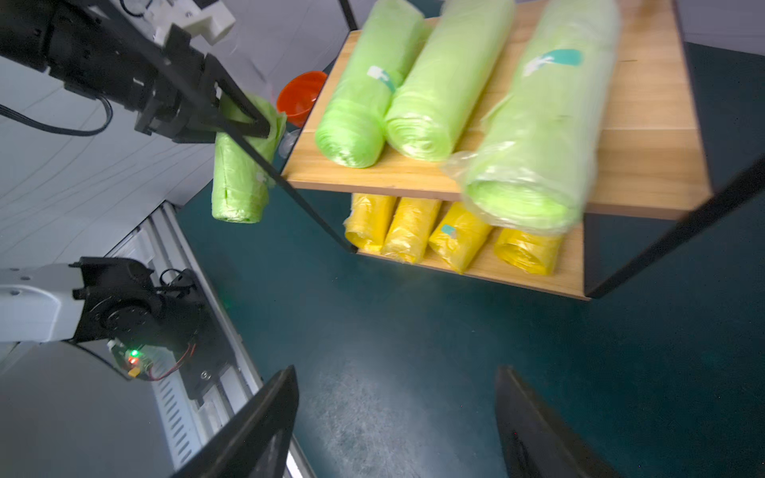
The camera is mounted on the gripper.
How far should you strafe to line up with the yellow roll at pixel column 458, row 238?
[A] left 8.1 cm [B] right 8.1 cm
B
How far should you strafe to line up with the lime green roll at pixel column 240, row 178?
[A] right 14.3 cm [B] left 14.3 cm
B
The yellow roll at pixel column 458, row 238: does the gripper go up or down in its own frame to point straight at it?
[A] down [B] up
A
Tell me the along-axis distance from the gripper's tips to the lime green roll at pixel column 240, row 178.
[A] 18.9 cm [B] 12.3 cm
A
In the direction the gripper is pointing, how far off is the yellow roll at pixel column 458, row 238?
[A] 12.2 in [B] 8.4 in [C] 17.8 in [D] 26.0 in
B
